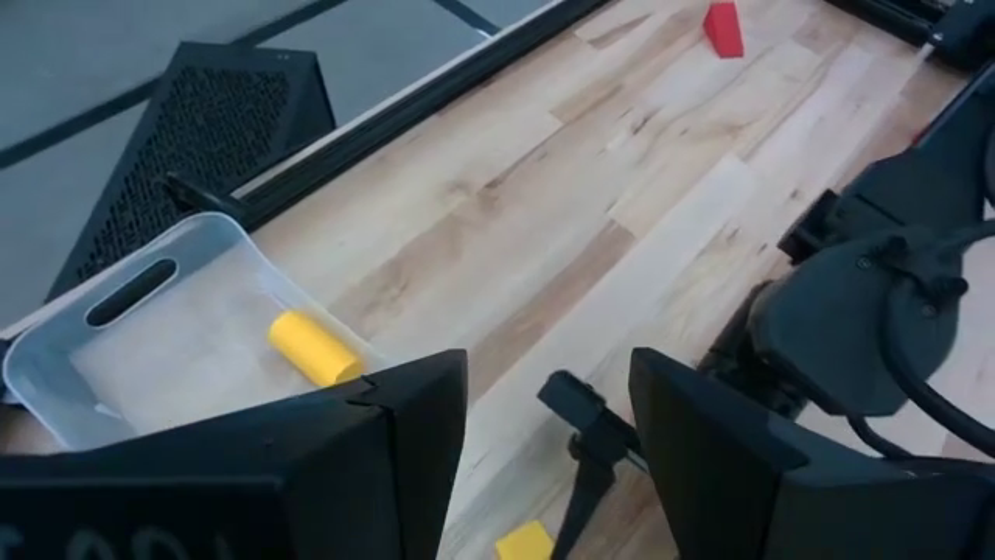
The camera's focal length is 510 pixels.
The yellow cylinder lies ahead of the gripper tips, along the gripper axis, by eight inches.
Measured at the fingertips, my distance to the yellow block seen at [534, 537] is ten inches.
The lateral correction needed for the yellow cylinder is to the left.
